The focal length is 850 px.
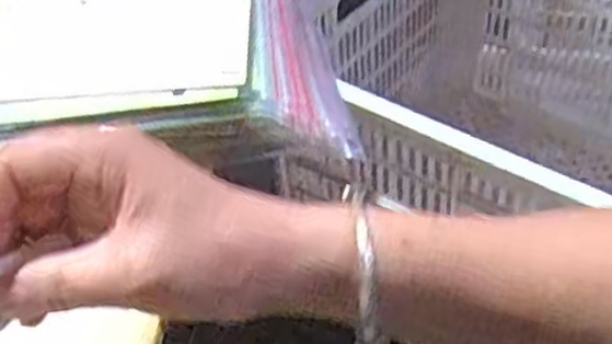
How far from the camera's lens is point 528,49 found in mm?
1150

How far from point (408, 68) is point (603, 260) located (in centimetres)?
68.9

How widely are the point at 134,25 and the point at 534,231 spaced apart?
308mm

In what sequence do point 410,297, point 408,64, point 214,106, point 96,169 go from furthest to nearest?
point 408,64
point 214,106
point 410,297
point 96,169

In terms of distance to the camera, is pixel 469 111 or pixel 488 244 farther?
pixel 469 111

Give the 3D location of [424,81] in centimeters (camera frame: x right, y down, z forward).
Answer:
(14.8, -11.3, 107.1)

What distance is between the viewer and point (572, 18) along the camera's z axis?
3.576 feet

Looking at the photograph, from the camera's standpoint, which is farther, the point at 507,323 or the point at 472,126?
the point at 472,126

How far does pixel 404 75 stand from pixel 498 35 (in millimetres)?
168

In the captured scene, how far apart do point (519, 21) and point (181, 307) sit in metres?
0.870

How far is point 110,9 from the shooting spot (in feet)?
1.860

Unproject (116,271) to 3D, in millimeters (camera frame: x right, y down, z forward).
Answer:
(-71, 37, 318)

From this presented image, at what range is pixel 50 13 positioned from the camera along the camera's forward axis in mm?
573

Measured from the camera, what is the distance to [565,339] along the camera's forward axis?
367mm

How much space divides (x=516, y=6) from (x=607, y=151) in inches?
8.63

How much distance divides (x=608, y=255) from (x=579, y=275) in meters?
0.017

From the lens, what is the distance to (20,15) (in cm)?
57.7

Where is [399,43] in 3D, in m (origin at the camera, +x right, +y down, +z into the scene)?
(0.111, -0.154, 1.018)

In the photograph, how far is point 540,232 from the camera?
37.3cm

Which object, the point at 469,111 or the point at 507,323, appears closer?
the point at 507,323

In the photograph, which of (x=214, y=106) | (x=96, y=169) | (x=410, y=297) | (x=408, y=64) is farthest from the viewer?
(x=408, y=64)

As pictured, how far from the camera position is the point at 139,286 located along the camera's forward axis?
321 mm

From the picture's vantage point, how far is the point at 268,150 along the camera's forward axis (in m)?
0.517
